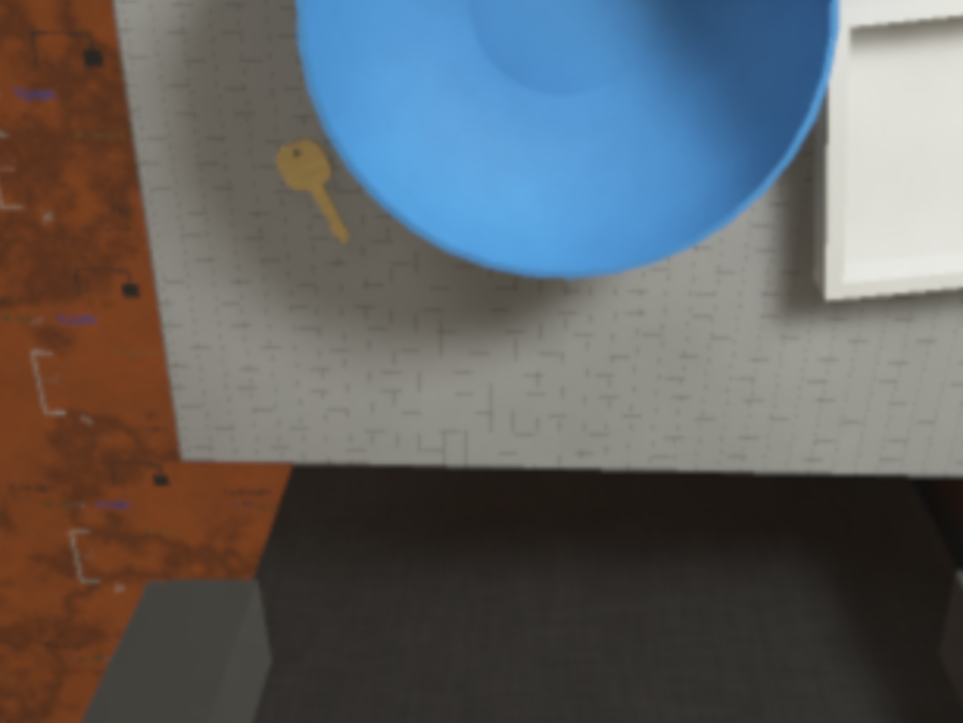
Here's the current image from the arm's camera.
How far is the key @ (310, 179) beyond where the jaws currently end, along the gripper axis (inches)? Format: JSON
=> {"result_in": 13.5}
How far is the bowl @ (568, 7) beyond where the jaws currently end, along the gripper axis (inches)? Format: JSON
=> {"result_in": 13.5}
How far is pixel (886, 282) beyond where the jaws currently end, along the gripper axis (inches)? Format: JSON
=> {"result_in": 12.8}
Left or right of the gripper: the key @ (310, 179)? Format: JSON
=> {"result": "left"}
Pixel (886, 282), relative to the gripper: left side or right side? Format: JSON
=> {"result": "right"}
